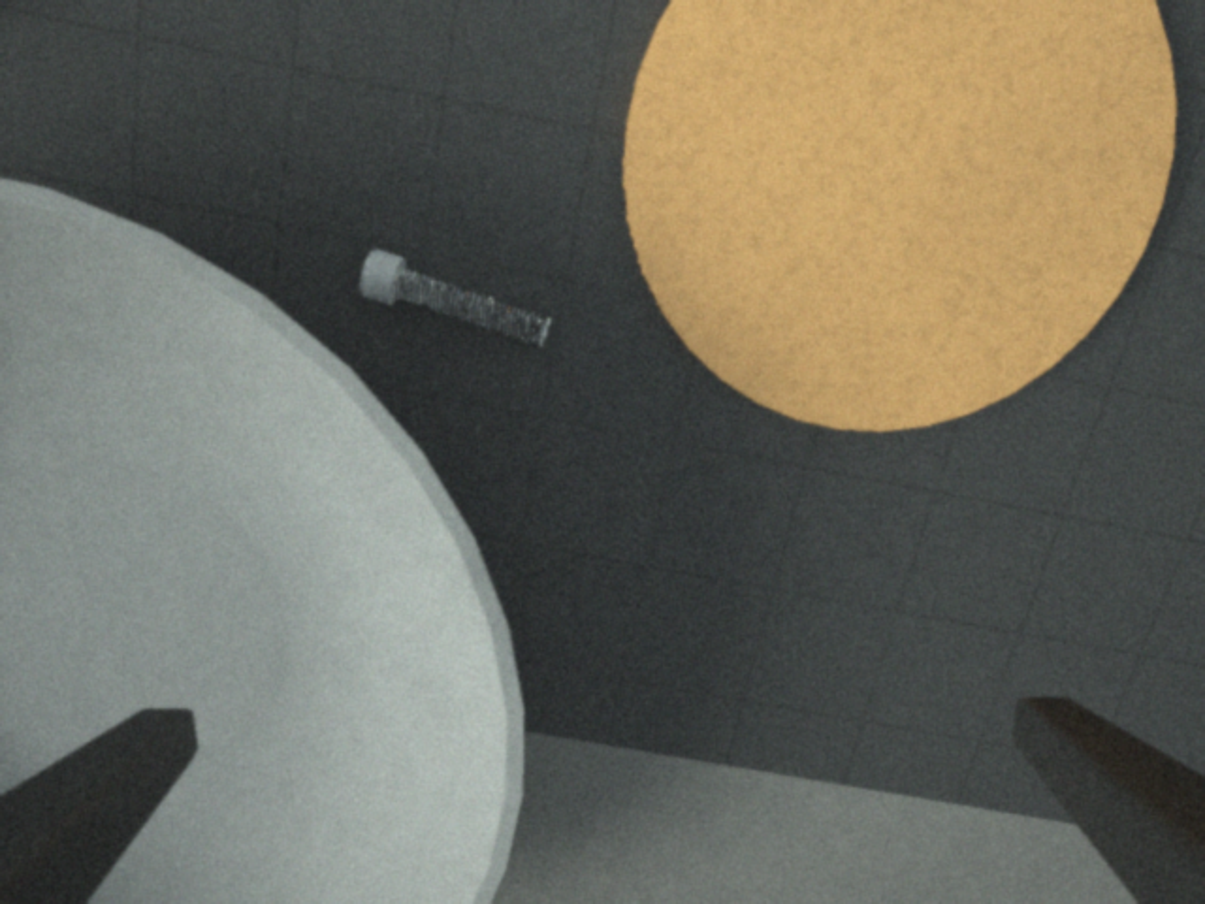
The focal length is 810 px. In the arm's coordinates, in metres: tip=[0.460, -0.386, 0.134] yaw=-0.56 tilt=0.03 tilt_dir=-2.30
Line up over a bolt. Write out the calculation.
Bolt: at (443, 298)
Going straight down, the gripper lands at: (604, 530)
Offset right in the picture ≈ -0.030 m
Offset up in the picture ≈ 0.051 m
Picture right, in the arm's axes = (cos(yaw), sin(yaw)) = (cos(-0.56), sin(-0.56)) = (0.847, -0.531)
Picture up, in the arm's axes = (-sin(yaw), cos(yaw)) = (0.531, 0.847)
Move = offset right × picture right + offset up × picture up = -0.030 × (0.847, -0.531) + 0.051 × (0.531, 0.847) = (0.002, 0.059) m
Goal = tip + move = (0.460, -0.386) + (0.002, 0.059) = (0.462, -0.327) m
Distance to move = √(0.002² + 0.059²) = 0.059 m
Lined up already (within 0.02 m)? 0.059 ≥ 0.02, so no
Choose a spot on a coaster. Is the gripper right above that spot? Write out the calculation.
Coaster: at (895, 193)
Going straight down, the gripper lands at: (604, 530)
Offset right in the picture ≈ 0.056 m
Offset up in the picture ≈ 0.069 m
Picture right, in the arm's axes = (cos(yaw), sin(yaw)) = (cos(-0.56), sin(-0.56)) = (0.847, -0.531)
Picture up, in the arm's axes = (-sin(yaw), cos(yaw)) = (0.531, 0.847)
Move = offset right × picture right + offset up × picture up = 0.056 × (0.847, -0.531) + 0.069 × (0.531, 0.847) = (0.084, 0.029) m
Goal = tip + move = (0.460, -0.386) + (0.084, 0.029) = (0.544, -0.357) m
Distance to move = √(0.084² + 0.029²) = 0.089 m
Lined up (within 0.02 m)? 0.089 ≥ 0.02, so no
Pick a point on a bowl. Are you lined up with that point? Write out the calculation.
Bowl: at (238, 582)
Going straight down, the gripper lands at: (604, 530)
Offset right in the picture ≈ -0.080 m
Offset up in the picture ≈ -0.010 m
Picture right, in the arm's axes = (cos(yaw), sin(yaw)) = (cos(-0.56), sin(-0.56)) = (0.847, -0.531)
Picture up, in the arm's axes = (-sin(yaw), cos(yaw)) = (0.531, 0.847)
Move = offset right × picture right + offset up × picture up = -0.080 × (0.847, -0.531) + (-0.010) × (0.531, 0.847) = (-0.073, 0.034) m
Goal = tip + move = (0.460, -0.386) + (-0.073, 0.034) = (0.387, -0.352) m
Distance to move = √((-0.073)² + 0.034²) = 0.081 m
Lined up (within 0.02 m)? 0.081 ≥ 0.02, so no
